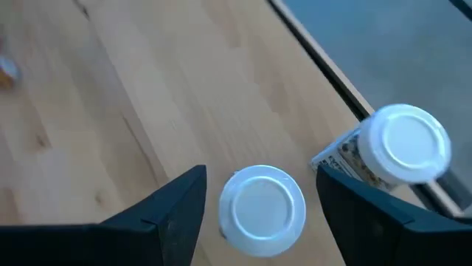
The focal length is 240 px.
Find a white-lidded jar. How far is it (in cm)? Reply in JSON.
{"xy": [263, 205], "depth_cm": 12.2}
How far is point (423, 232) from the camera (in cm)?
5.2
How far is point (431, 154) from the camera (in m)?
0.130
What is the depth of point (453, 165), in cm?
107.5
